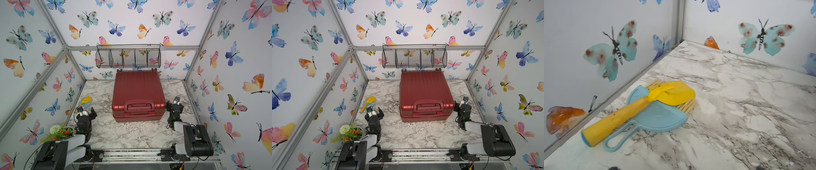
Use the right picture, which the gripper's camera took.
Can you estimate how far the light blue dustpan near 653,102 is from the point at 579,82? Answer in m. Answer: approximately 0.147 metres
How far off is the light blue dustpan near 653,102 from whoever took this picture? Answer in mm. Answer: approximately 290 millimetres
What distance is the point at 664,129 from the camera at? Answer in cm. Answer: approximately 24.9 centimetres
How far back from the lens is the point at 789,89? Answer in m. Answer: approximately 0.366 metres
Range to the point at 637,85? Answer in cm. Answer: approximately 35.0 centimetres
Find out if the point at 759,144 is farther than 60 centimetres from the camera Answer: no
